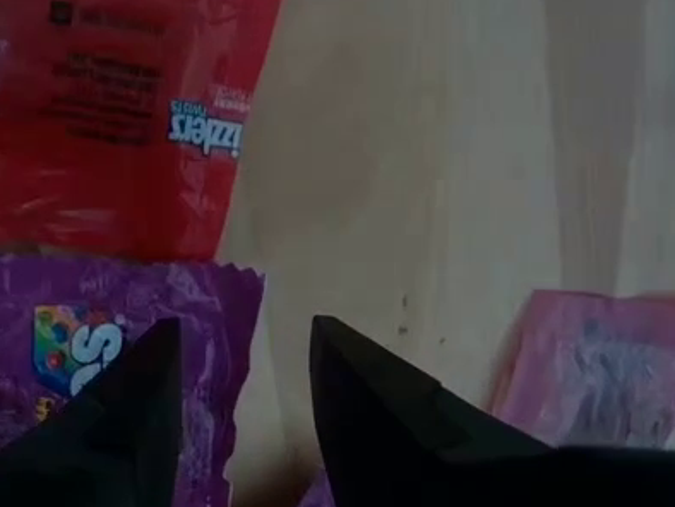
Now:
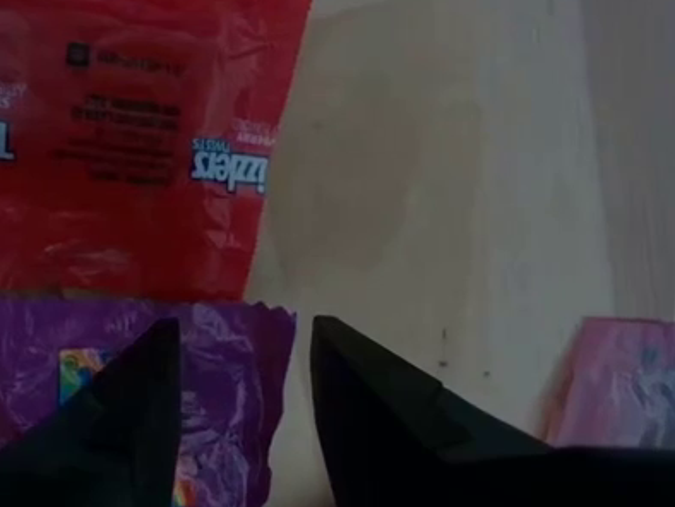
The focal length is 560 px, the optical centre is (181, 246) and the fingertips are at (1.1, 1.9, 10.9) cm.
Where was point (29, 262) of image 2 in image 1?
[7, 218]
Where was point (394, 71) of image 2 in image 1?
[365, 44]
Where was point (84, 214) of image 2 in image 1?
[63, 172]
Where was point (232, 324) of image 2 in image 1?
[203, 285]
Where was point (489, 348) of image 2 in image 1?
[446, 315]
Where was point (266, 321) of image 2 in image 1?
[236, 282]
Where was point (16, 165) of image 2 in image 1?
out of view
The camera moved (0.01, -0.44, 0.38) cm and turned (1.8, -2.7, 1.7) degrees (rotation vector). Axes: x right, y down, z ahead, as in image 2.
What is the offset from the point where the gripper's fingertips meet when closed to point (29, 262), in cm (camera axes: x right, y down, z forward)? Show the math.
Same point in image 1: (7, 218)
Lens distortion: small
Corrected for the turn = (7, 218) rotated by (-1.8, 2.7, -1.7) degrees = (35, 241)
Parallax in y = 241 - 262 = -21 px
Pixels from centre = 241 - 246 = -5 px
Depth = (focal length · move down - pixels from centre · move ahead) / parallax = (560 · (-0.44) - (-5) · 0.38) / (-21) = (-246.4 - (-1.9)) / (-21) = -244.5 / (-21) = 11.6 cm
Right of the camera = (x - centre x) · depth / focal length = (29 - 181) · 11.6 / 560 = -3.1 cm
Down from the camera = (y - centre y) · depth / focal length = (262 - 246) · 11.6 / 560 = 0.3 cm
Offset = (right, down, depth) - fingertips = (-3.1, 0.3, 11.6) - (1.1, 1.9, 10.9) = (-4.2, -1.6, 0.7) cm
Is that point where the fingertips would close? maybe
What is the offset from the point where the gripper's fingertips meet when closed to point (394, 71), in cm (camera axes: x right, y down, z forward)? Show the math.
Same point in image 1: (365, 44)
Lens distortion: small
Corrected for the turn = (365, 44) rotated by (-1.8, 2.7, -1.7) degrees = (387, 55)
Parallax in y = 55 - 71 = -16 px
Pixels from centre = 55 - 246 = -191 px
Depth = (focal length · move down - pixels from centre · move ahead) / parallax = (560 · (-0.44) - (-191) · 0.38) / (-16) = (-246.4 - (-72.58)) / (-16) = -173.82 / (-16) = 10.9 cm
Right of the camera = (x - centre x) · depth / focal length = (394 - 181) · 10.9 / 560 = 4.1 cm
Down from the camera = (y - centre y) · depth / focal length = (71 - 246) · 10.9 / 560 = -3.4 cm
Offset = (right, down, depth) - fingertips = (4.1, -3.4, 10.9) - (1.1, 1.9, 10.9) = (3.0, -5.3, 0.0) cm
Is that point where the fingertips would close? no
